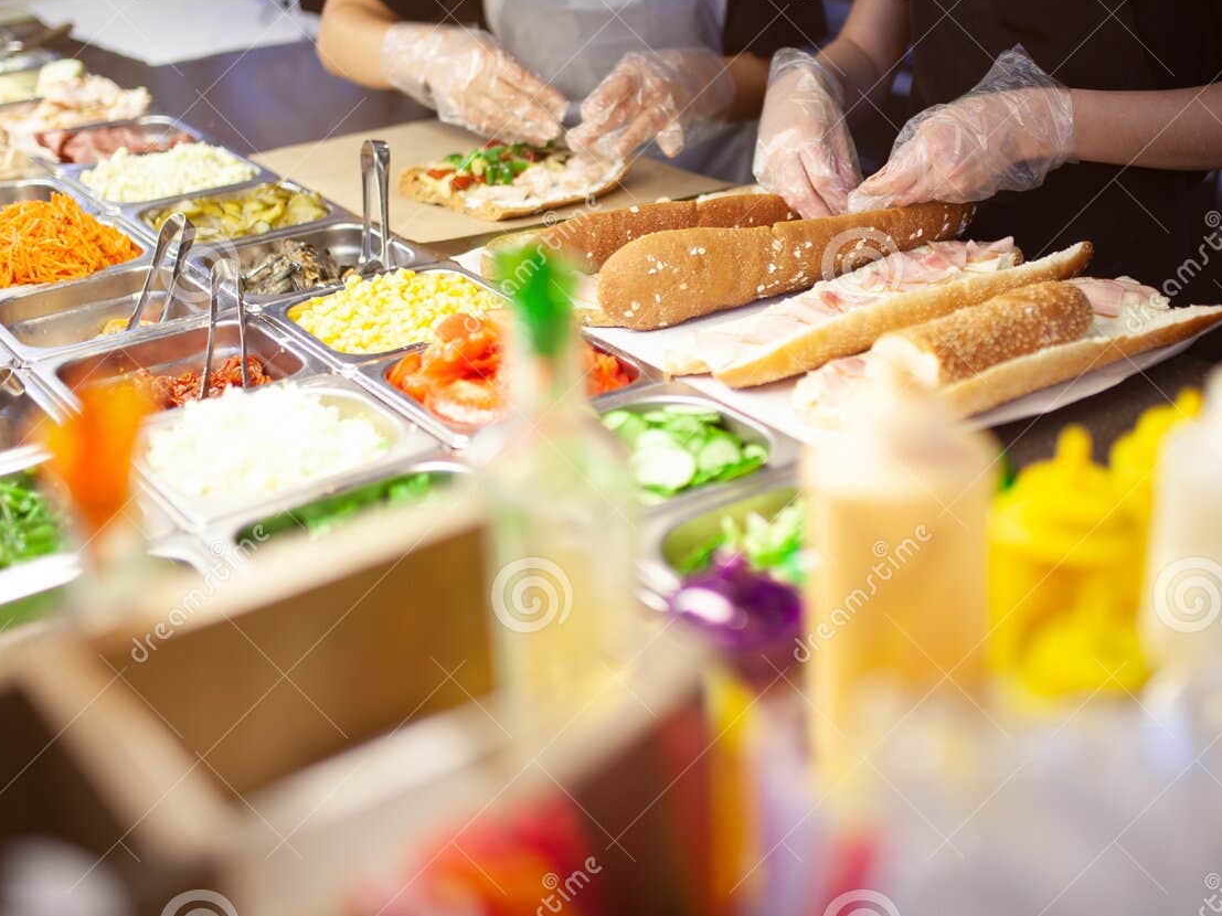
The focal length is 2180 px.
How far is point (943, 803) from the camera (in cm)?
87.4
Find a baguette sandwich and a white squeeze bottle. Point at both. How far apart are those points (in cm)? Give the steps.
Baguette sandwich: at (1009, 345), depth: about 134.7 cm
White squeeze bottle: at (892, 566), depth: about 90.9 cm
Difference in the image plane: about 16.0 cm
Depth difference = 134.7 - 90.9 = 43.8 cm
Straight-line distance = sqrt(difference in the image plane^2 + depth difference^2) = sqrt(16.0^2 + 43.8^2) = 46.6 cm
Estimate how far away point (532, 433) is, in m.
0.919
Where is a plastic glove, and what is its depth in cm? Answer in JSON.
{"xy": [979, 140], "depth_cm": 155.5}
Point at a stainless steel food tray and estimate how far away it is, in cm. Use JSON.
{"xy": [311, 487], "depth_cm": 125.5}
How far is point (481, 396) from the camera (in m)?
1.359
